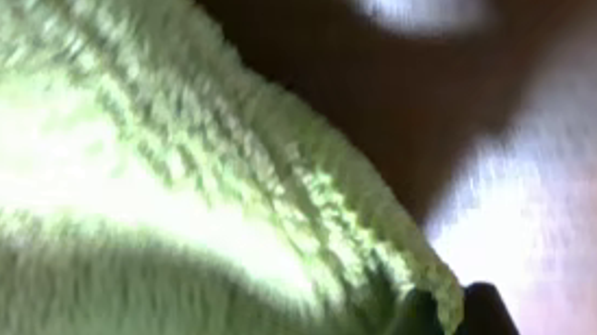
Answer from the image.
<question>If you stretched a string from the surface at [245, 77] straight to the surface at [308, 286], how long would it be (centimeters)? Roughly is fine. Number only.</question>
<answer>4</answer>
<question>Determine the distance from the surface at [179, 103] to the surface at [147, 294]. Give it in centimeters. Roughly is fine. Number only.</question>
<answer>4</answer>
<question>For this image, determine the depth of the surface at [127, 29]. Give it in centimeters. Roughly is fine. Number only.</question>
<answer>10</answer>
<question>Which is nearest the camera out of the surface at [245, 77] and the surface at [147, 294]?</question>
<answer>surface at [245, 77]</answer>
